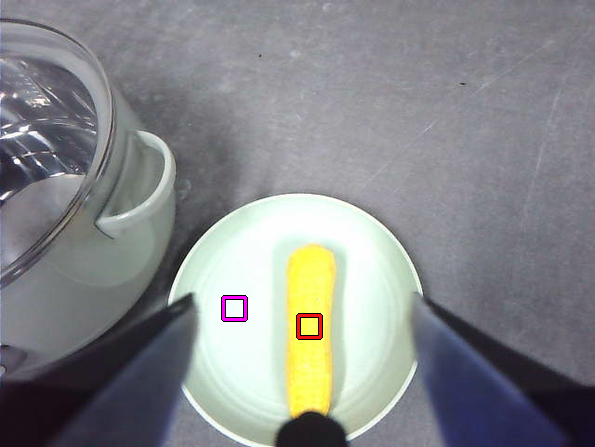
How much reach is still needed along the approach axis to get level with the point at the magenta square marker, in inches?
7.3 inches
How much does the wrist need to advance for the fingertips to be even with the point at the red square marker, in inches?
5.6 inches
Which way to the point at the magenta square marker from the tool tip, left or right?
Left
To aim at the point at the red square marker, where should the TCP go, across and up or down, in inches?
Right 0.1 inches / down 4.3 inches
